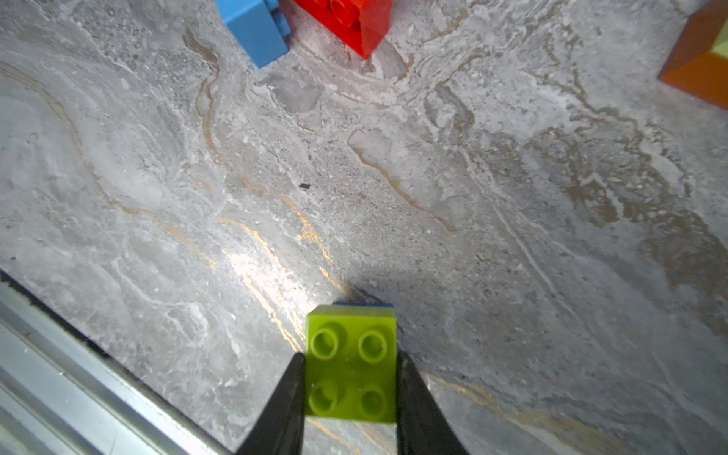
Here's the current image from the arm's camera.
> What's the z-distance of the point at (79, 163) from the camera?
Roughly 14.0 centimetres from the viewpoint.
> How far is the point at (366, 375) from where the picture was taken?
The camera is 8.4 centimetres from the point at (366, 375).
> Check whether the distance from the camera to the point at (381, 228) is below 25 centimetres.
yep
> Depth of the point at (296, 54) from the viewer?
It's 12.8 centimetres away.
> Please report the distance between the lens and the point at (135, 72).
I'd estimate 13.7 centimetres.
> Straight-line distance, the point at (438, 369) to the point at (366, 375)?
Estimated: 5.2 centimetres.
